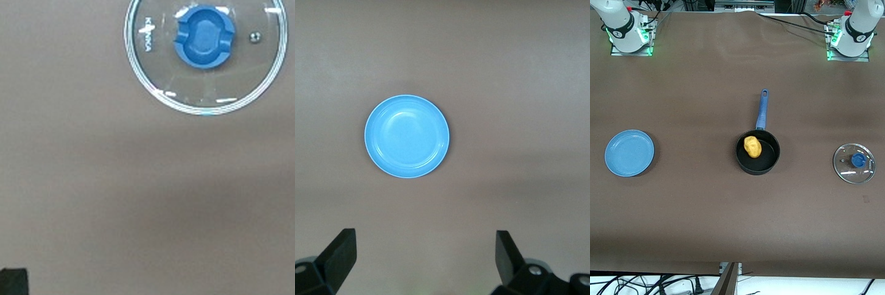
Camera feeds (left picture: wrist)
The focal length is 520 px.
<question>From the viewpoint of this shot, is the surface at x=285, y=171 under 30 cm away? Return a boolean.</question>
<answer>False</answer>
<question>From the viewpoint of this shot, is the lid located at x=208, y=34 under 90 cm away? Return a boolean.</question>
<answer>True</answer>
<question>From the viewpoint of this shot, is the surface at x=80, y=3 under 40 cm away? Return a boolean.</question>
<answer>False</answer>
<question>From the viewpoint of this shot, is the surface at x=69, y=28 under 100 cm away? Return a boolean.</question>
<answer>True</answer>
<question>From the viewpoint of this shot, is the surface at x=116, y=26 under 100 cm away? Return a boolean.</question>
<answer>True</answer>
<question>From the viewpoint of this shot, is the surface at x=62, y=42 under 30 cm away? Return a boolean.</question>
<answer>False</answer>
